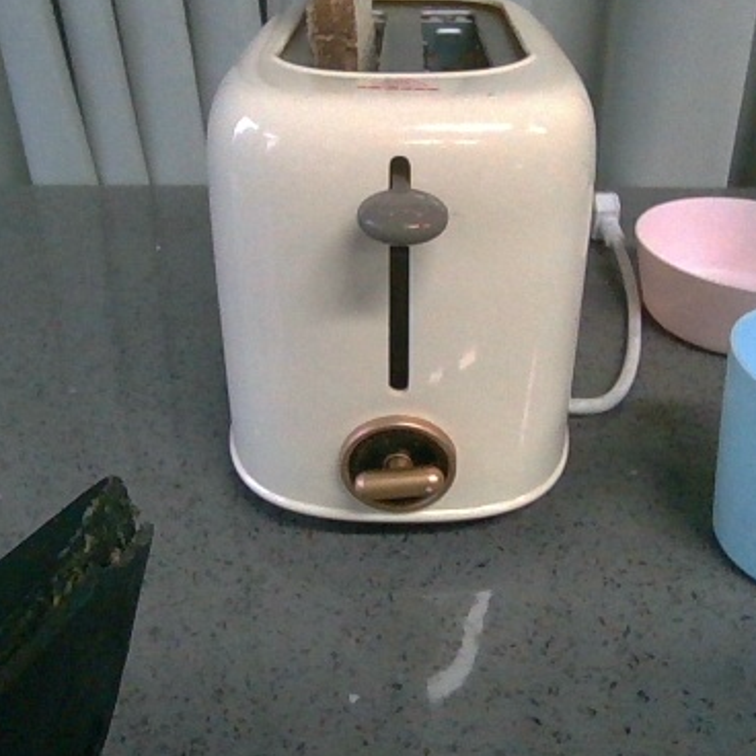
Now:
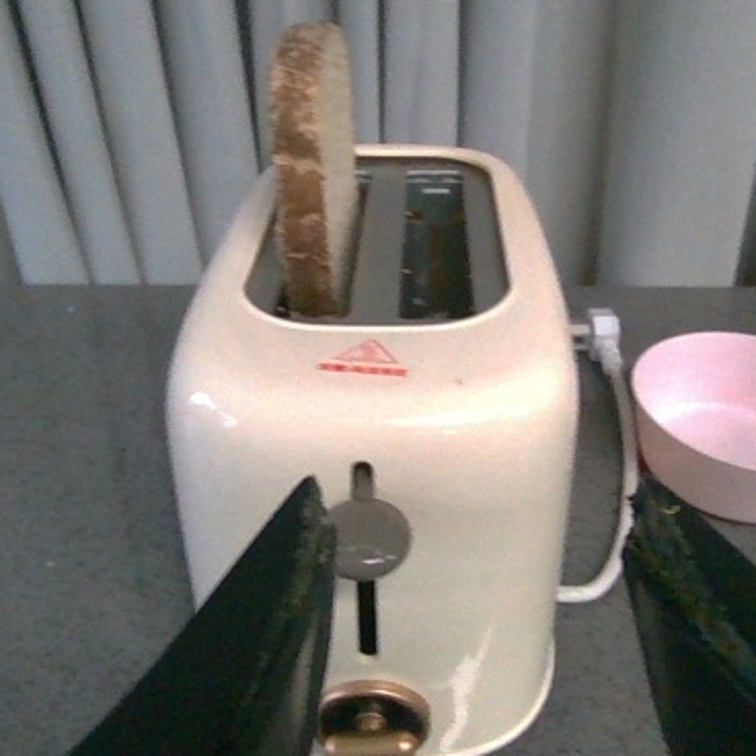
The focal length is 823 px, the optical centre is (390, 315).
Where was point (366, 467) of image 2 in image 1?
[404, 163]
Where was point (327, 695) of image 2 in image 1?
[357, 432]
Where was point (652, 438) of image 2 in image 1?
[655, 285]
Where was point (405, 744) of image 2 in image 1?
[433, 477]
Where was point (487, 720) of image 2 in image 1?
[511, 470]
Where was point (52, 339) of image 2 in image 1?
[65, 224]
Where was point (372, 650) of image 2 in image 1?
[402, 381]
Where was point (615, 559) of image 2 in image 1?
[622, 380]
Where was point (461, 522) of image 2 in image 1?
[489, 233]
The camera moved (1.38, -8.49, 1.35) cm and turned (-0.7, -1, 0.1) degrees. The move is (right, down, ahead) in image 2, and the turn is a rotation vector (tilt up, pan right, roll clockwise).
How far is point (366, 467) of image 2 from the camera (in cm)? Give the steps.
In image 1: (404, 163)
Lens distortion: small
Corrected for the turn = (404, 163) rotated by (0.7, 1, -0.1) degrees = (418, 152)
Disparity in y = 152 - 467 = -315 px
Pixels from centre = 152 - 315 = -163 px
Depth = (focal length * move down - pixels from centre * move ahead) / disparity = (823 * (-8.49) - (-163) * 1.35) / (-315) = (-6987.27 - (-220.05)) / (-315) = -6767.22 / (-315) = 21.5 cm
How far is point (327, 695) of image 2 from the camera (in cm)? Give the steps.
In image 1: (357, 432)
Lens distortion: small
Corrected for the turn = (357, 432) rotated by (0.7, 1, -0.1) degrees = (372, 422)
Disparity in y = 422 - 695 = -273 px
Pixels from centre = 422 - 315 = 107 px
Depth = (focal length * move down - pixels from centre * move ahead) / disparity = (823 * (-8.49) - 107 * 1.35) / (-273) = (-6987.27 - 144.45) / (-273) = -7131.72 / (-273) = 26.1 cm
